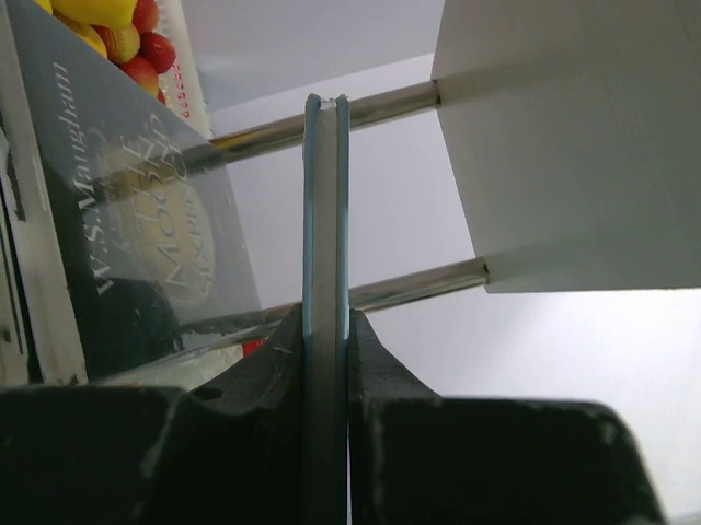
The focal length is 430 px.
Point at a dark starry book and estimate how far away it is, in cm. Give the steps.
Position in the image: (151, 265)
Edge pixels: (90, 48), (155, 361)
Apparent size = sqrt((155 - 90)**2 + (361 - 48)**2) = 320 px
True size ~ 14.5 cm
Depth = focal length * true size / apparent size = 430 * 14.5 / 320 = 19.5 cm
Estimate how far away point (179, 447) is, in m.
0.04
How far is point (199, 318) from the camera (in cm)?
23.8
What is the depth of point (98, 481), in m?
0.03
